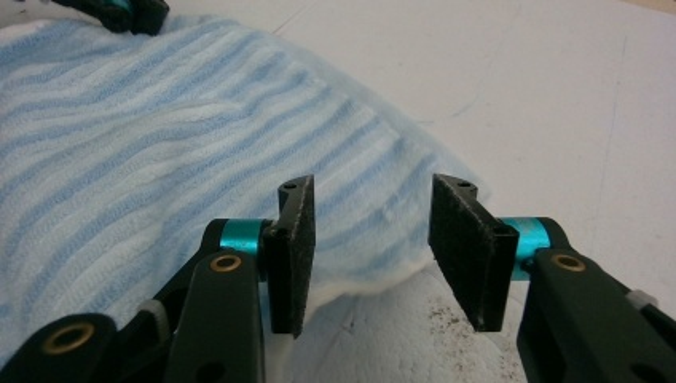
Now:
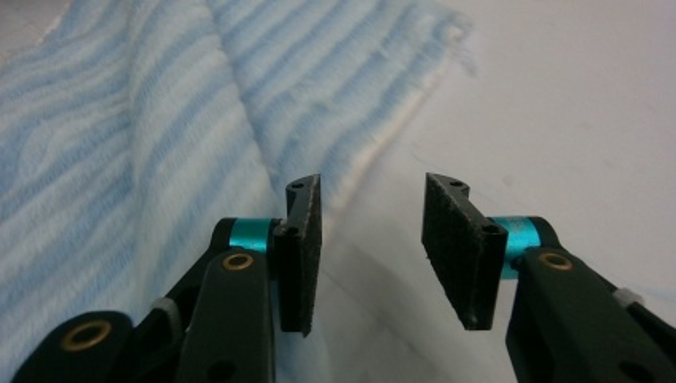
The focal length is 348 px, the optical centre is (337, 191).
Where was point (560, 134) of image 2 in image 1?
[362, 48]
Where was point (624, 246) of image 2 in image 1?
[392, 97]
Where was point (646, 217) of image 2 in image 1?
[406, 83]
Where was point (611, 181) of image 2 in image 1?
[389, 68]
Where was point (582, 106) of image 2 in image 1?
[377, 33]
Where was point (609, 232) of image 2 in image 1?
[385, 91]
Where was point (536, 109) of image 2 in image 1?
[348, 37]
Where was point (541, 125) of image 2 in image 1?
[351, 44]
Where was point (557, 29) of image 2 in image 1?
out of view
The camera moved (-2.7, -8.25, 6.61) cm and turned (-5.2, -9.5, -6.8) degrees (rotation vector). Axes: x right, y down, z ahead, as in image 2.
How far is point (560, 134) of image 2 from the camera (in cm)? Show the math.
In image 1: (362, 48)
Lens distortion: small
Without the rotation = (362, 48) rotated by (5.2, 9.5, 6.8) degrees = (444, 12)
Disparity in y = 12 − 134 = -122 px
Pixels from centre = 12 − 191 = -179 px
Depth = (focal length × move down − pixels from centre × move ahead) / disparity = (348 × (-8.25) − (-179) × 6.61) / (-122) = (-2871 − (-1183.19)) / (-122) = -1687.81 / (-122) = 13.8 cm
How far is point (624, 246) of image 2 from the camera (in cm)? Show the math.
In image 1: (392, 97)
Lens distortion: small
Without the rotation = (392, 97) rotated by (5.2, 9.5, 6.8) degrees = (470, 68)
Disparity in y = 68 − 246 = -178 px
Pixels from centre = 68 − 191 = -123 px
Depth = (focal length × move down − pixels from centre × move ahead) / disparity = (348 × (-8.25) − (-123) × 6.61) / (-178) = (-2871 − (-813.03)) / (-178) = -2057.97 / (-178) = 11.6 cm
